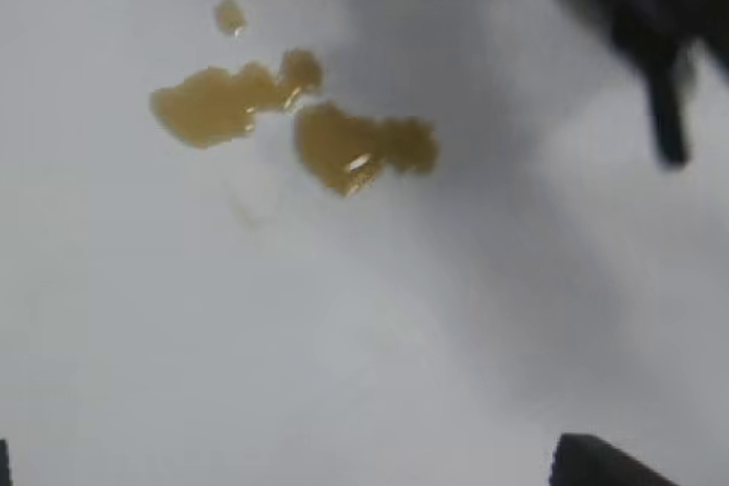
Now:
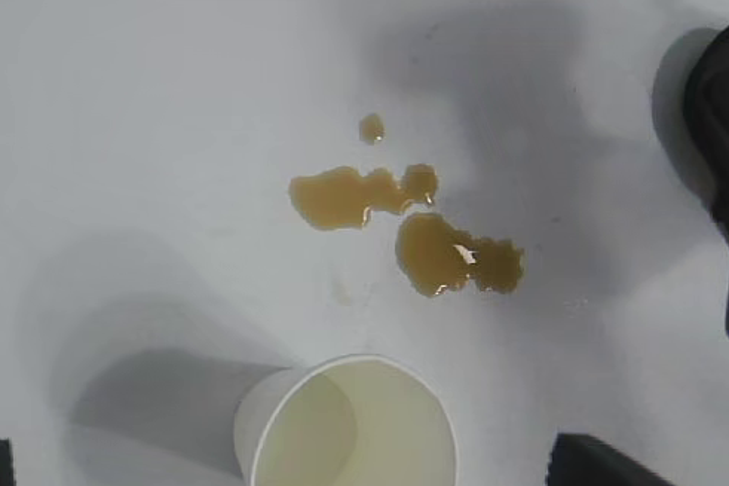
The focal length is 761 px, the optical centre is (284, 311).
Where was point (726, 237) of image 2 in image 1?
[632, 65]
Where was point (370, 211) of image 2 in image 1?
[253, 115]
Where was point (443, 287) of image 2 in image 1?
[357, 182]
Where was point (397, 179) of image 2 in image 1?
[273, 71]
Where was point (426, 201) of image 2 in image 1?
[314, 90]
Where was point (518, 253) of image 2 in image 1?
[428, 128]
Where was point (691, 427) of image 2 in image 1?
[644, 271]
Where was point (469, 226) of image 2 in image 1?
[368, 110]
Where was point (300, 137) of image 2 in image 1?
[149, 43]
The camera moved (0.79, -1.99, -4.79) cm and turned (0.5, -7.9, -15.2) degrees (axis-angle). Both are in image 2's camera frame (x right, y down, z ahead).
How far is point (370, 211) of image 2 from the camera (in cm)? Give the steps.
Same point in image 1: (253, 115)
Lens distortion: small
With the camera's turn undone = (253, 115) rotated by (-0.5, 7.9, 15.2) degrees = (409, 133)
Parallax in y = 133 − 211 = -78 px
Pixels from centre = 133 − 311 = -178 px
Depth = (focal length × move down − pixels from centre × move ahead) / parallax = (761 × (-1.99) − (-178) × (-4.79)) / (-78) = (-1514.39 − 852.62) / (-78) = -2367.01 / (-78) = 30.3 cm
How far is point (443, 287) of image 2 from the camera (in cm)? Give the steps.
Same point in image 1: (357, 182)
Lens distortion: small
With the camera's turn undone = (357, 182) rotated by (-0.5, 7.9, 15.2) degrees = (495, 224)
Parallax in y = 224 − 287 = -63 px
Pixels from centre = 224 − 311 = -87 px
Depth = (focal length × move down − pixels from centre × move ahead) / parallax = (761 × (-1.99) − (-87) × (-4.79)) / (-63) = (-1514.39 − 416.73) / (-63) = -1931.12 / (-63) = 30.7 cm
